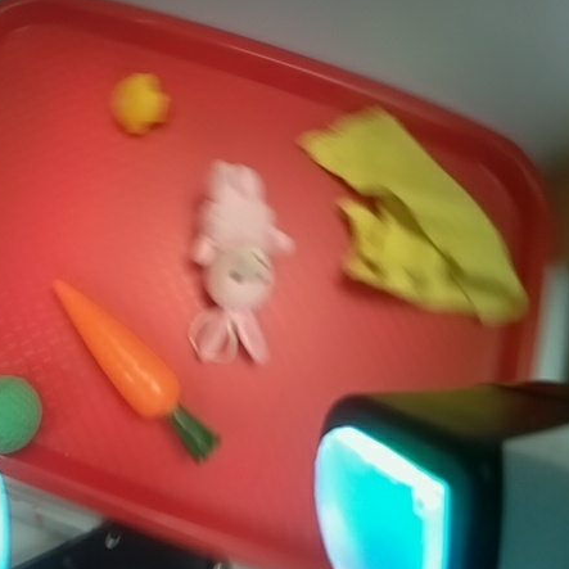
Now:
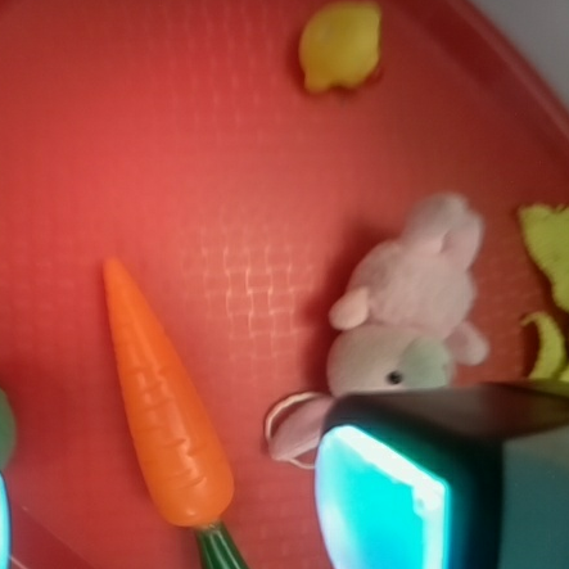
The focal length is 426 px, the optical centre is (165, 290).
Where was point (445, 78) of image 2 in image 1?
[218, 86]
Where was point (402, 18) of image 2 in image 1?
[176, 62]
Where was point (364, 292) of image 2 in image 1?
[206, 238]
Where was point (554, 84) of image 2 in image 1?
[292, 51]
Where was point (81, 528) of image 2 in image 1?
[105, 450]
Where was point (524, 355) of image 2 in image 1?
[346, 232]
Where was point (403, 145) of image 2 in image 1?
[206, 140]
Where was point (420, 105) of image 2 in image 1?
[208, 111]
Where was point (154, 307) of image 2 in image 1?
[95, 299]
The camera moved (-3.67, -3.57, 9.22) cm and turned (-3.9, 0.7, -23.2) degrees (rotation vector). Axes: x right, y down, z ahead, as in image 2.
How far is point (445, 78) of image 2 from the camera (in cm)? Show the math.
Same point in image 1: (218, 86)
Lens distortion: too large to triangulate
Estimated depth ≈ 17.2 cm
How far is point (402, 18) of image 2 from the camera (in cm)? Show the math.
Same point in image 1: (176, 62)
Lens distortion: too large to triangulate
Estimated depth ≈ 17.2 cm
